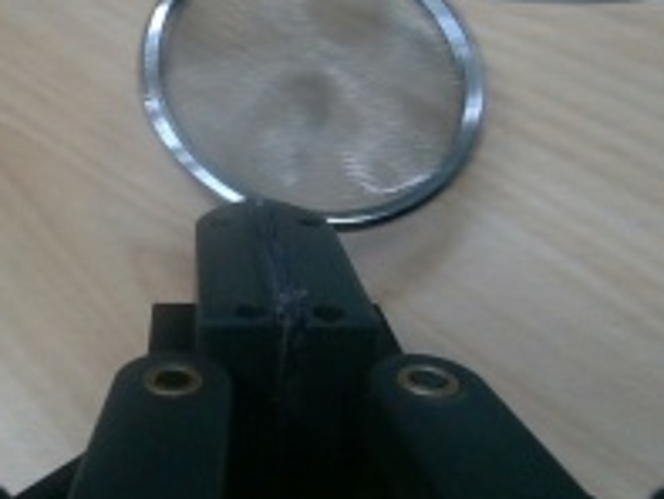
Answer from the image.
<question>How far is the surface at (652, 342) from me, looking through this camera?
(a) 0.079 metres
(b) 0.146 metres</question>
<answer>b</answer>
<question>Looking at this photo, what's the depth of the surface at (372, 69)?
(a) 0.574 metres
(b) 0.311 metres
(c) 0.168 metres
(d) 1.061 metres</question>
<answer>c</answer>
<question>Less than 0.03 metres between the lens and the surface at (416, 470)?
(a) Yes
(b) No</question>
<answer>b</answer>
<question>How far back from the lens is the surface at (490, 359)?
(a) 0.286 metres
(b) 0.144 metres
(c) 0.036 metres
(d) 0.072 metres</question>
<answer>b</answer>
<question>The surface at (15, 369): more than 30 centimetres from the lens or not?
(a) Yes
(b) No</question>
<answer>b</answer>
